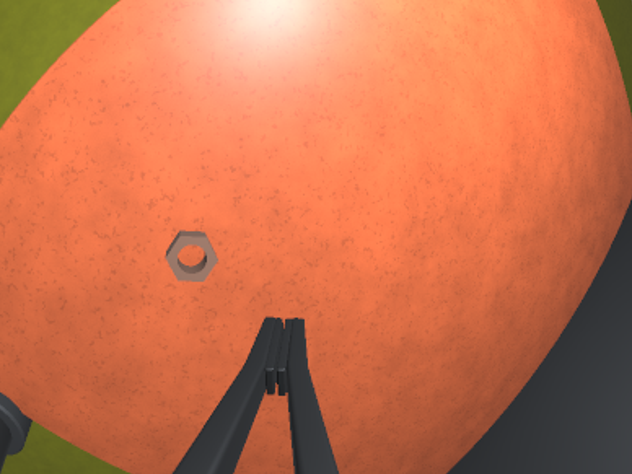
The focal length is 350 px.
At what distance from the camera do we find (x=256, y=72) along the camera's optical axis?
0.921ft

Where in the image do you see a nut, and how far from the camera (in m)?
(197, 269), 0.289 m

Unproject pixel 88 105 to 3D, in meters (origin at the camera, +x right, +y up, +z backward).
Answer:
(-0.184, 0.108, -0.233)

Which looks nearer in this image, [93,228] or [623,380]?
[93,228]

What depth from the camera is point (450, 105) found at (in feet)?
1.201

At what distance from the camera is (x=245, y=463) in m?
0.377

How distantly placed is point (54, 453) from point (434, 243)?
178.2 centimetres

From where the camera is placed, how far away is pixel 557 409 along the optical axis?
1.713 feet

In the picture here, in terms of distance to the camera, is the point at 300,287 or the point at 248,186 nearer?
the point at 248,186

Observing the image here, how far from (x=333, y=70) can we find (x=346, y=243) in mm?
169

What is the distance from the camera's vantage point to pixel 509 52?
0.386 m

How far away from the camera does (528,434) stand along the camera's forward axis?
0.531 metres

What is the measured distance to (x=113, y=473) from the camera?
121.7 centimetres

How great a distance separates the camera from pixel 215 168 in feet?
0.947

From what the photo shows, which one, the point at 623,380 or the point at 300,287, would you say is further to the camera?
the point at 623,380

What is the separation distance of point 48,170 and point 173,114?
11.8cm

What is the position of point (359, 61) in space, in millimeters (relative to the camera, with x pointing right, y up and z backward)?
(42, 171, -313)

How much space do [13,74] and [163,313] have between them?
1.144 m
